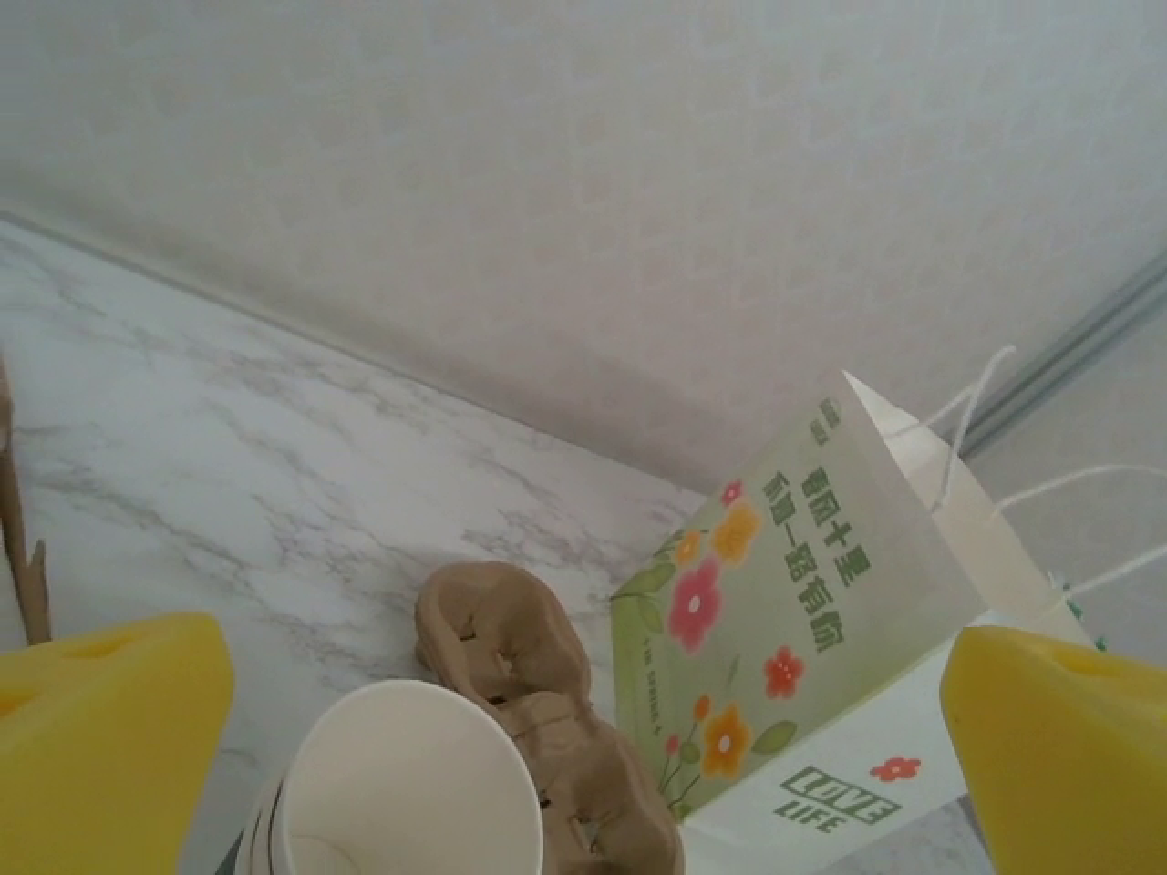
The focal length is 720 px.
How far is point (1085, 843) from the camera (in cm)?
6.9
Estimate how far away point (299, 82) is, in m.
0.481
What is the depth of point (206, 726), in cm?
9.0
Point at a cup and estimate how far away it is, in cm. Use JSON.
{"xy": [403, 782], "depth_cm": 26.9}
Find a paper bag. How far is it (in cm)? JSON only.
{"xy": [784, 629], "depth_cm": 40.0}
